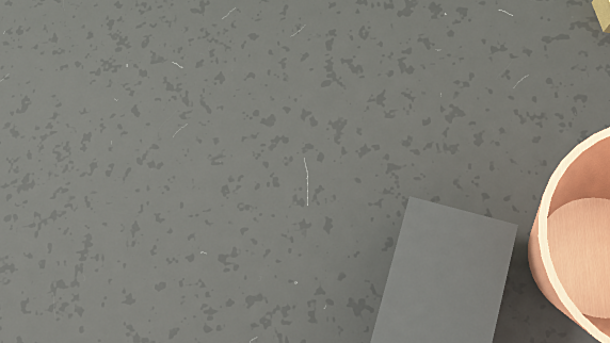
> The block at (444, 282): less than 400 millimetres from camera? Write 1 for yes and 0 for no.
1
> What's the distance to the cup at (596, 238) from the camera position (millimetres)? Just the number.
264
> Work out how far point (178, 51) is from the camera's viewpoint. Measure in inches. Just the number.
13
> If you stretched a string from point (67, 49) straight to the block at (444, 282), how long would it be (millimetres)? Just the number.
269
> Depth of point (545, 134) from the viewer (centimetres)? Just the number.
28
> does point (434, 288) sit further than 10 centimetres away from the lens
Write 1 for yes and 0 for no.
1
